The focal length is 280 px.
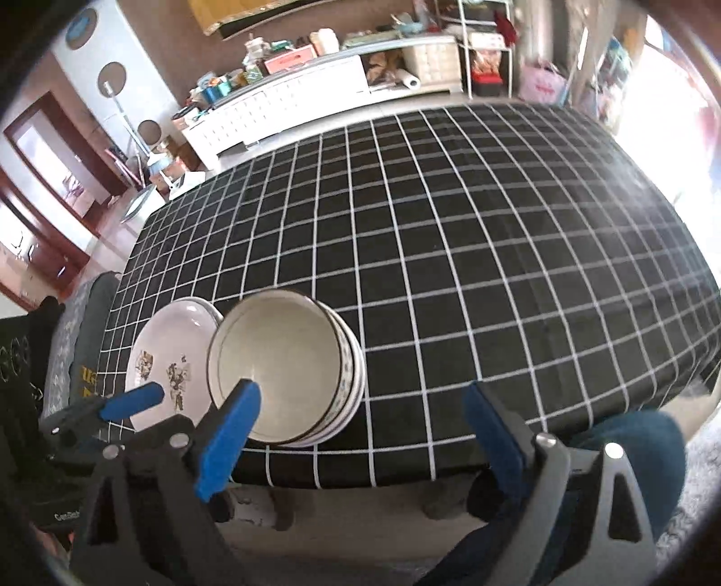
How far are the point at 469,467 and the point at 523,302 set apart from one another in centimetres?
16.2

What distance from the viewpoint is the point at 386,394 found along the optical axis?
233mm

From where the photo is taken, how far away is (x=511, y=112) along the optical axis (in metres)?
0.391

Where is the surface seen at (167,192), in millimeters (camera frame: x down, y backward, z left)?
(-782, -1423, 1334)

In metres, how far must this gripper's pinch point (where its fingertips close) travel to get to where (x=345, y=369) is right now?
0.033

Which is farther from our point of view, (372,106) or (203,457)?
(372,106)

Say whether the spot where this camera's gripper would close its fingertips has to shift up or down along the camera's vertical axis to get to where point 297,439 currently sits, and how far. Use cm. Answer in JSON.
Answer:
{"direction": "down", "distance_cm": 4.5}

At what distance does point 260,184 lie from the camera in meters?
0.437

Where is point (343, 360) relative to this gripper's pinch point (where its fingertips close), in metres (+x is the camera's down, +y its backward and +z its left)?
(-0.005, -0.027, 0.012)

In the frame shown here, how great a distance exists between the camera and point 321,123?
4.492ft

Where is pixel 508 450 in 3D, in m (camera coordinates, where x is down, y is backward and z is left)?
(0.046, -0.070, -0.047)

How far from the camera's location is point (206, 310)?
26.5cm

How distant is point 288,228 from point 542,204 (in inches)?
13.51

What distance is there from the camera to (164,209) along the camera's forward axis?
52.9 cm

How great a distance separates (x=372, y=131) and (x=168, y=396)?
1.735 feet

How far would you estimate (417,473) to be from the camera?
0.195 metres

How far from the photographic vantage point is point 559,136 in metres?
0.336

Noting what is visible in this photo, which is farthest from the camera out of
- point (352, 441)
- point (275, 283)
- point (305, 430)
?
point (275, 283)

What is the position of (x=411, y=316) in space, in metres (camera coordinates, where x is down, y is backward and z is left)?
(0.010, -0.262, -0.048)

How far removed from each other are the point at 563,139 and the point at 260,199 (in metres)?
0.559

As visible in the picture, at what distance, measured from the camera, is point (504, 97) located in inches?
46.55

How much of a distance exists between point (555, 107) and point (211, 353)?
767 millimetres

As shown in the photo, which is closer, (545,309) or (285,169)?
(545,309)

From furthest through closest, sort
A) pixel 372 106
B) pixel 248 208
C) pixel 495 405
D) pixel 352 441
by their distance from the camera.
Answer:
1. pixel 372 106
2. pixel 248 208
3. pixel 352 441
4. pixel 495 405

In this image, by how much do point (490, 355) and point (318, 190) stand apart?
32.3cm

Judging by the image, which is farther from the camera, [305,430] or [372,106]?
[372,106]

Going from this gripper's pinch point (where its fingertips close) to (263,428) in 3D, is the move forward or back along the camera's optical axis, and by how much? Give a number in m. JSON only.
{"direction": "forward", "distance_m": 0.035}
